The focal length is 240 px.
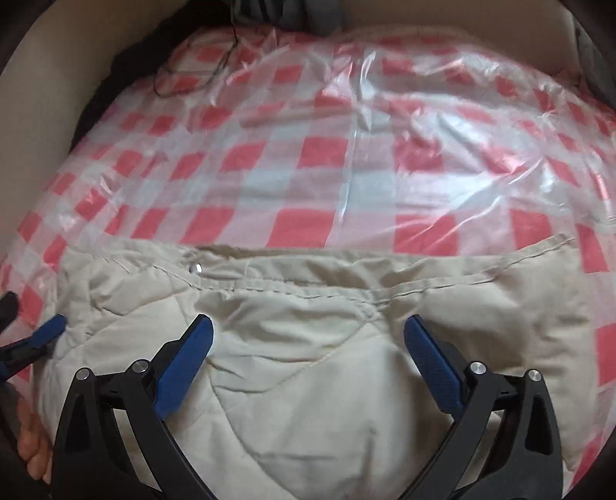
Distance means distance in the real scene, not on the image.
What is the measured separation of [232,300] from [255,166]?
165 mm

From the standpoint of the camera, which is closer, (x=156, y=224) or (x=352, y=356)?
(x=352, y=356)

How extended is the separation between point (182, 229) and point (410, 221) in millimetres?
226

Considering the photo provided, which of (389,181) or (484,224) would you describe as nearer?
(484,224)

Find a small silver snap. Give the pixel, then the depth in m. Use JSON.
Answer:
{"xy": [198, 268], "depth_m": 0.193}

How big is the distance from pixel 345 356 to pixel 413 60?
46.5 centimetres

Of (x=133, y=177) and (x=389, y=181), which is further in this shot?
(x=133, y=177)

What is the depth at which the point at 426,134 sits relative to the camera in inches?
9.27

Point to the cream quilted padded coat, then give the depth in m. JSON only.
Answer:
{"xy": [308, 385], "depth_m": 0.125}

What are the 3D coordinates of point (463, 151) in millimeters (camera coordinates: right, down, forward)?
(175, -114, 210)

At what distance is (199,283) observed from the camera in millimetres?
182

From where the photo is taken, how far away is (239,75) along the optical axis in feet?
1.19

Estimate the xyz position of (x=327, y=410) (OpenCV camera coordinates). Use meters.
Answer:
(0.010, 0.090, 0.113)

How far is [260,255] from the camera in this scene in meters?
0.19

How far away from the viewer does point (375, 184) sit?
211mm

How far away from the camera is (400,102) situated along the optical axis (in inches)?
10.71

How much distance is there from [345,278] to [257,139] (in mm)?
234

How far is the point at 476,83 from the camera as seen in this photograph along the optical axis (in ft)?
0.80

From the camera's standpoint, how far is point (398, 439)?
0.09 m
